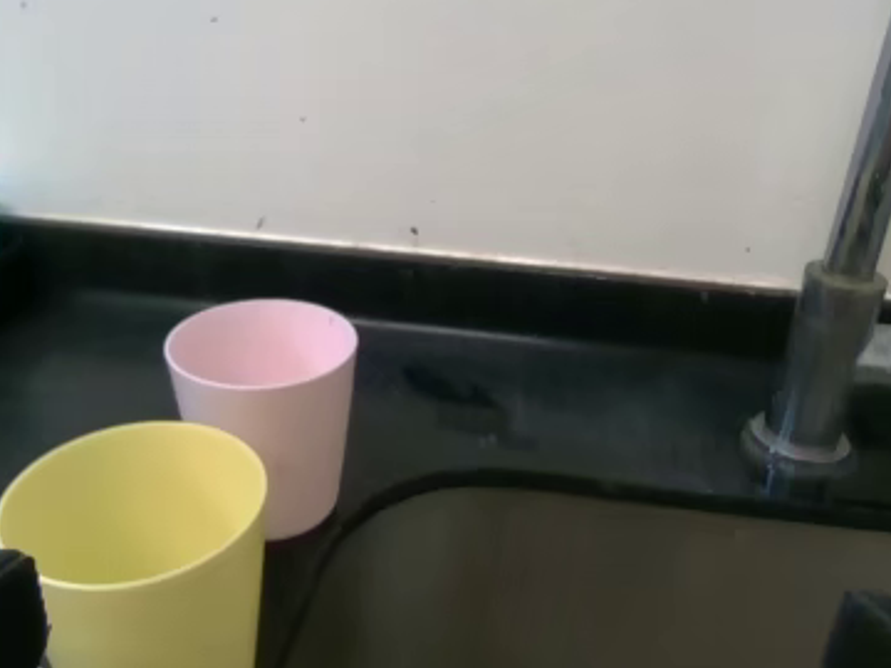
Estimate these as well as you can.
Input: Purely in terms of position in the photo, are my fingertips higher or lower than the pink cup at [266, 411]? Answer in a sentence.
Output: The fingertips are lower in the photo.
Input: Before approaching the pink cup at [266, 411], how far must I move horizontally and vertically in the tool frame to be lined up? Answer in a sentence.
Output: Move 2.6in to the left and 3.8in down.
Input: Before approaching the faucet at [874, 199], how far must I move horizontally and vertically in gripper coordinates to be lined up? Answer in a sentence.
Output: The gripper should go 7.5in to the right and 1.7in down.
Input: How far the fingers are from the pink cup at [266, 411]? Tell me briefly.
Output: Close to 8.6in.
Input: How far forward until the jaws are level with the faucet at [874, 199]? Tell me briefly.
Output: About 10.9in along the axis.
